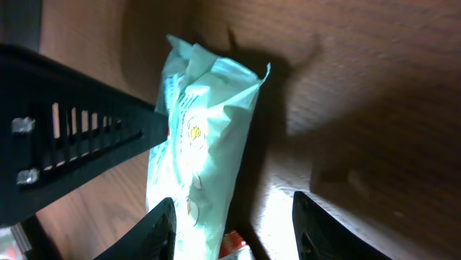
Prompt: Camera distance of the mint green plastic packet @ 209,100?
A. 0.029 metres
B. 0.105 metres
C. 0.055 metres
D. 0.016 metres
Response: B

